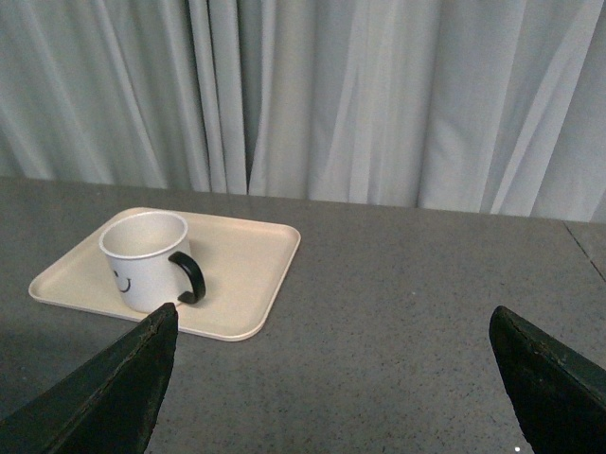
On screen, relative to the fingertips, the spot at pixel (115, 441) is lower.
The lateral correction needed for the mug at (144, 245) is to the left.
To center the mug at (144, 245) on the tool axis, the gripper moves 8 inches left and 7 inches down.
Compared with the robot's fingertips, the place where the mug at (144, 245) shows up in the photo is higher.
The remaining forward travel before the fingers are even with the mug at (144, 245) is 12 inches.
